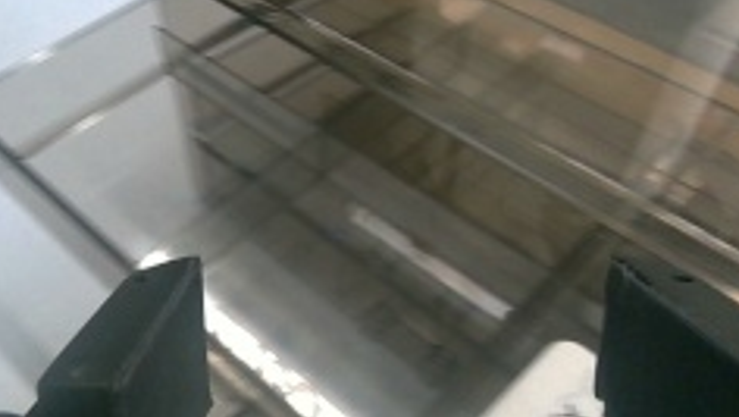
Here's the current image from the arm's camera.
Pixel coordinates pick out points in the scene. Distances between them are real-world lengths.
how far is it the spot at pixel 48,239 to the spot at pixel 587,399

21.7 cm.

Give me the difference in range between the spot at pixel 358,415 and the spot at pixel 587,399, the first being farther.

7.8 cm.

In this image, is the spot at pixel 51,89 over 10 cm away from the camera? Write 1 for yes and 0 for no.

1

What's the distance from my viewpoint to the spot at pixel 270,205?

25.1 cm.

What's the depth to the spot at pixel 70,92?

20.0 cm.

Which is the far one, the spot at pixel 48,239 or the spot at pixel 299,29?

The spot at pixel 48,239.

